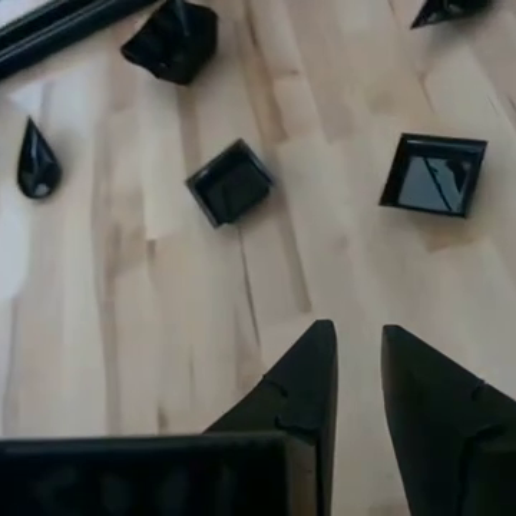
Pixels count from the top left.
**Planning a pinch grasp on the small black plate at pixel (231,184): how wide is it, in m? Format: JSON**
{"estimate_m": 0.061}

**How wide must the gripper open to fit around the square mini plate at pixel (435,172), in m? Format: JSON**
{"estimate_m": 0.060}

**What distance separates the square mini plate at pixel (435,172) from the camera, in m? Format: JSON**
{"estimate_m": 0.329}

